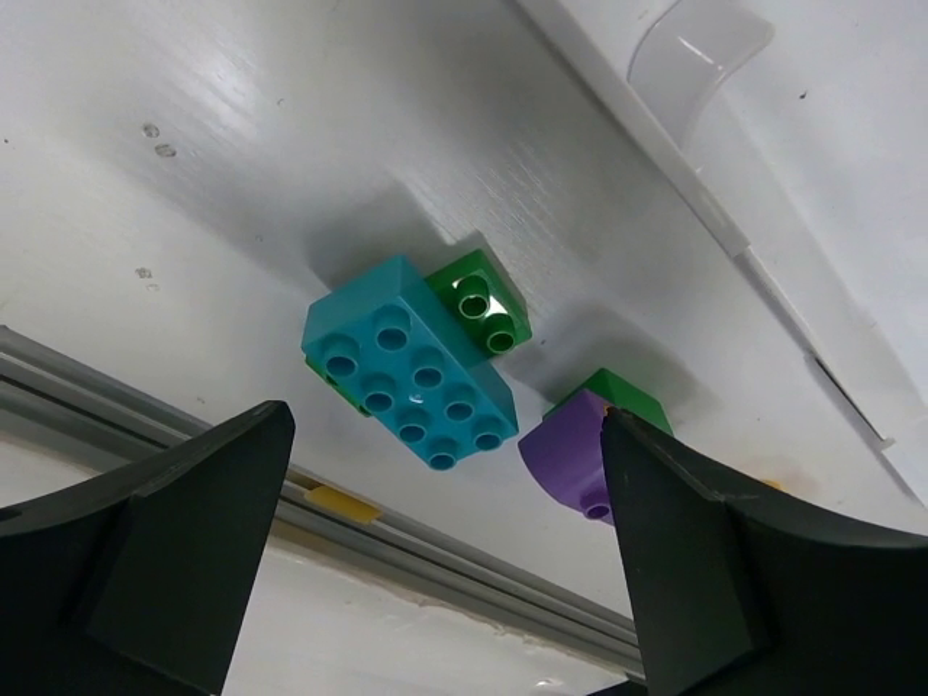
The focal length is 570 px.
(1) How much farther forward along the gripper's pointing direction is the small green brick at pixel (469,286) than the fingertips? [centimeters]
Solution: 3.3
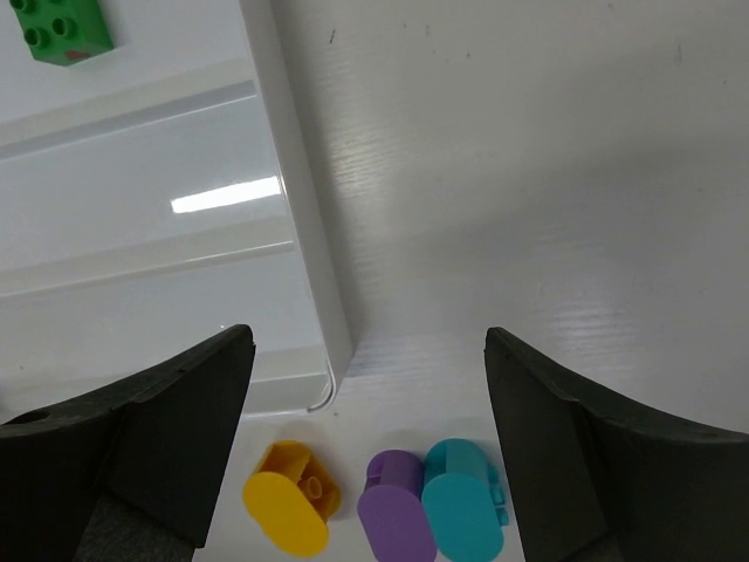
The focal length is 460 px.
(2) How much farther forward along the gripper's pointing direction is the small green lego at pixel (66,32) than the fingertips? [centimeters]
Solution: 14.5
